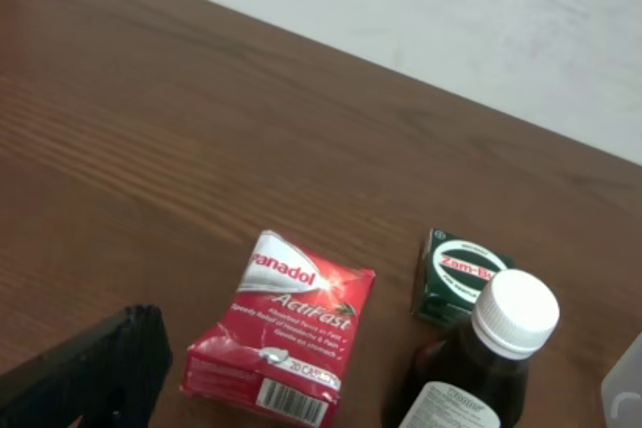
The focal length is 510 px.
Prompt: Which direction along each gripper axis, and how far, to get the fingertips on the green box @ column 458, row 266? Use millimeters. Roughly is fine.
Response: right 42, then down 143, then forward 193

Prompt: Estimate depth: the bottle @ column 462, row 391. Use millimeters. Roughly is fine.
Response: 207

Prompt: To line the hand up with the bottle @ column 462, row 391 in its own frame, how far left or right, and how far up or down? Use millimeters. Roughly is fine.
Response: right 28, then down 108

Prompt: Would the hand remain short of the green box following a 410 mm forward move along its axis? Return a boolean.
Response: False

